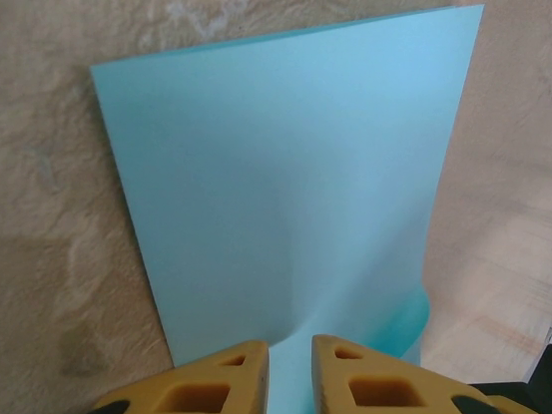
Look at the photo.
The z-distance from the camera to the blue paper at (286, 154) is 0.077 m.
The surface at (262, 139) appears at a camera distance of 0.071 m.
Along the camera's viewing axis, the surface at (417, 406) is 0.060 m out.
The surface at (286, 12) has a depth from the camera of 0.068 m.
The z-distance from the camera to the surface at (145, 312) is 0.067 m.
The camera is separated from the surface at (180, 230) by 0.066 m.
